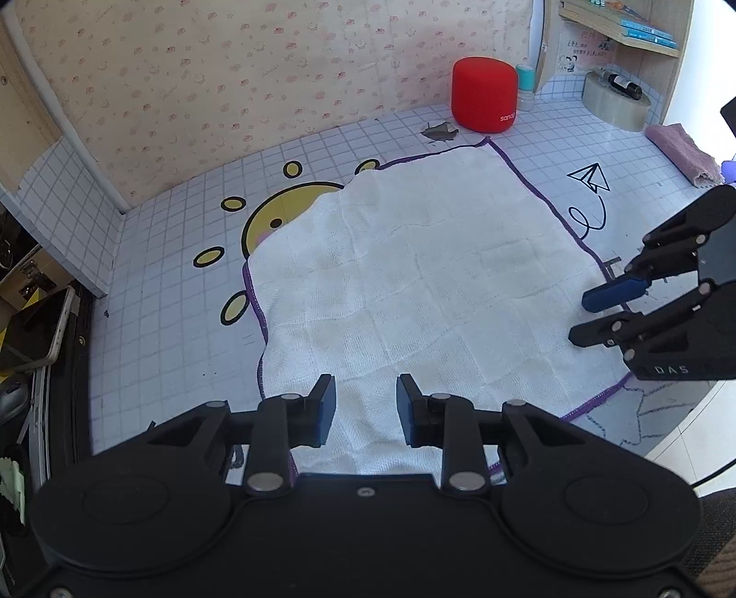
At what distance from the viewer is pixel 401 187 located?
304 millimetres

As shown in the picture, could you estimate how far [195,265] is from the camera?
11.45 inches

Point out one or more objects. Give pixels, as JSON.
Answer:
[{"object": "yellow sun drawing", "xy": [276, 221]}]

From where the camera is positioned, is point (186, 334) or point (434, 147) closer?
point (186, 334)

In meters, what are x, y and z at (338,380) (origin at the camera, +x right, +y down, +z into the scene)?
(-0.017, 0.052, 0.221)

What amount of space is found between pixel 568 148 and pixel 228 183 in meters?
0.40

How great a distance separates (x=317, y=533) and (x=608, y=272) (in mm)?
293

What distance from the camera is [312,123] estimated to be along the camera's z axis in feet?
1.22

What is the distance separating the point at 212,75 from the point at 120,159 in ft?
0.49

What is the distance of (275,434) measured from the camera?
7.6 centimetres

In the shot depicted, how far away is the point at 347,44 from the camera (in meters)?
0.29

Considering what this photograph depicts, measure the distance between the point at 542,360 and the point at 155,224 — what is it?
40.4 centimetres

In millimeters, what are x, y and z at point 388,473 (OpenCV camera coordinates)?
(14, 103, 187)

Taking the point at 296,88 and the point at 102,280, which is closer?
the point at 102,280

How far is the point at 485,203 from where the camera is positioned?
0.28 metres

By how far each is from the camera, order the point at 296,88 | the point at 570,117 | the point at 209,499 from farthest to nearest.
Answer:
1. the point at 570,117
2. the point at 296,88
3. the point at 209,499

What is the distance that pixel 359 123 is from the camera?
383 millimetres

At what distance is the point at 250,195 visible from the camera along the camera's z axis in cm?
33.2
